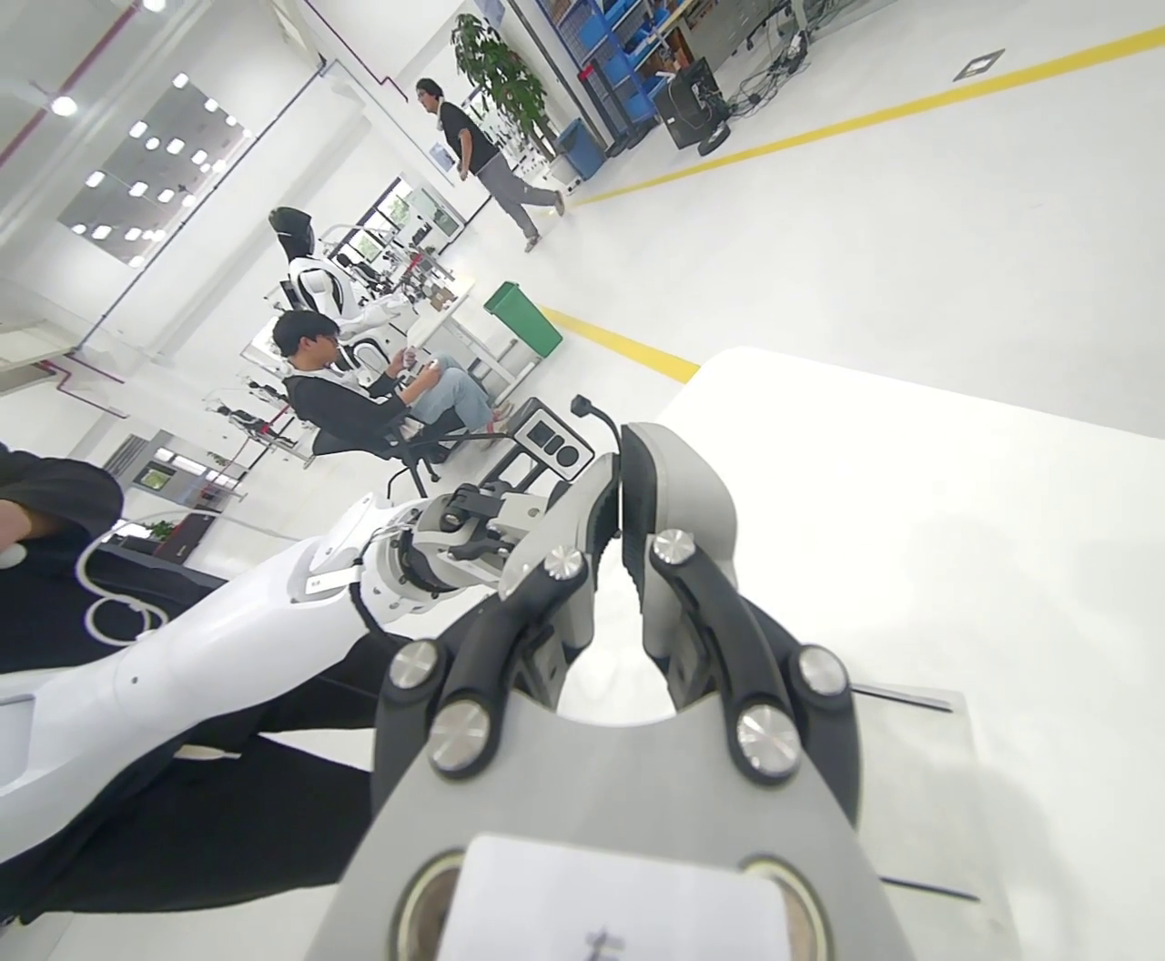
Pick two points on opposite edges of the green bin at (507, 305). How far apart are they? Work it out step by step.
Actual size ≈ 49.5 cm
Opposite edges: (496, 292), (555, 346)
Apparent size = sqrt((555 - 496)^2 + (346 - 292)^2) = 80 px
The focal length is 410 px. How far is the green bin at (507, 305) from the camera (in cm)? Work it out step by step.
Depth = focal length * actual size / apparent size = 410 * 49.5 / 80 = 253.7 cm
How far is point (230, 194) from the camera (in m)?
4.587
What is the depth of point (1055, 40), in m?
1.432
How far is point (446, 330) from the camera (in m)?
2.654
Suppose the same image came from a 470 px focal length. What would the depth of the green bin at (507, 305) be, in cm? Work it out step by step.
Depth = focal length * actual size / apparent size = 470 * 49.5 / 80 = 290.8 cm
